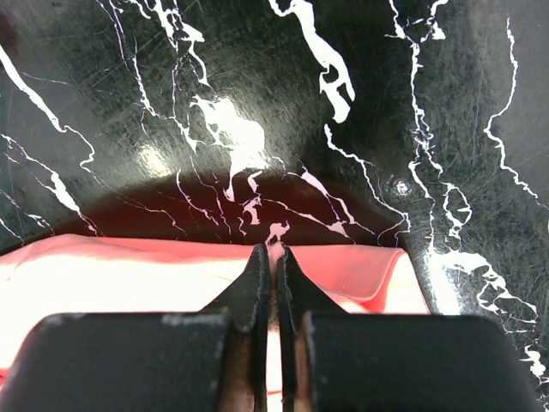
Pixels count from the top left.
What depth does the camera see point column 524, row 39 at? 122 mm
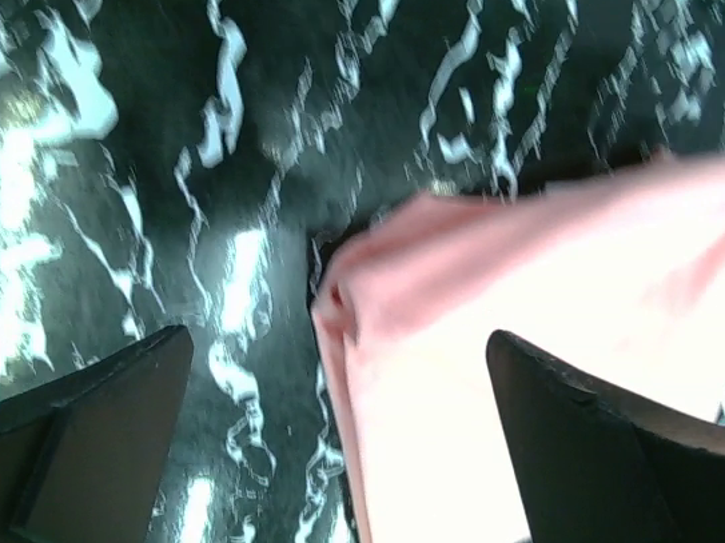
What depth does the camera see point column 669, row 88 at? 284 mm
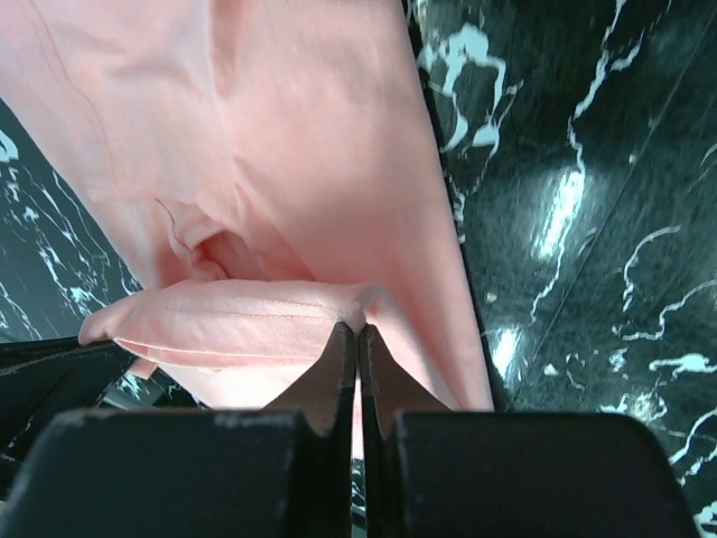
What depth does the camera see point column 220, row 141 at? 185 mm
